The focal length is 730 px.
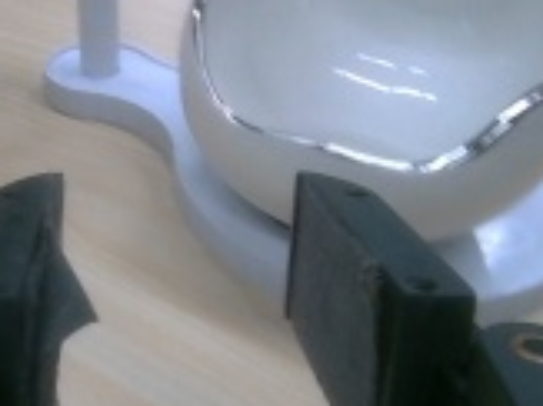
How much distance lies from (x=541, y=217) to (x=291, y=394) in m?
0.127

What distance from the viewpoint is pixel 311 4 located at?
0.298 metres

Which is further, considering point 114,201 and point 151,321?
point 114,201

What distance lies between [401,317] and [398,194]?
0.152 metres

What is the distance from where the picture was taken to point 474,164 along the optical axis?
223mm

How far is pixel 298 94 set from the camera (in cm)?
30.1

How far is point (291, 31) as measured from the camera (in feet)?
0.974

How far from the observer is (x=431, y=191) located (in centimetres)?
22.7

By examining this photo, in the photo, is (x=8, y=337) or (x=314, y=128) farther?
(x=314, y=128)

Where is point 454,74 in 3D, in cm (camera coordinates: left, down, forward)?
(-6.8, -5.0, 30.0)

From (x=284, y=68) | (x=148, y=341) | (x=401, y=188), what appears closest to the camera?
(x=401, y=188)

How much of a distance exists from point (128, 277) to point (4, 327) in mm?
201

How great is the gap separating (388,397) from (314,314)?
0.020 m

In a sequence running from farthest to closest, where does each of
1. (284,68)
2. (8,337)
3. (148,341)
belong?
(284,68), (148,341), (8,337)

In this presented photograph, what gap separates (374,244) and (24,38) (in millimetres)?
374

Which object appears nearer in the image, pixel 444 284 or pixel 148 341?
pixel 444 284

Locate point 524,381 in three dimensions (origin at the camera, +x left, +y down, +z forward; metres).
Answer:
(-0.022, 0.016, 0.071)

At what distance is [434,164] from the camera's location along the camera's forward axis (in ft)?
0.732

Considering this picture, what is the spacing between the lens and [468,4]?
290 millimetres

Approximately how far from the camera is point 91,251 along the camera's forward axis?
27.6cm

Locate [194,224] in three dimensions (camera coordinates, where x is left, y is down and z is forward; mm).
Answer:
(31, 9, 290)

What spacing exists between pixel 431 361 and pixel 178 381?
0.168m

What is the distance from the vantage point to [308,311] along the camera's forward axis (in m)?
0.101
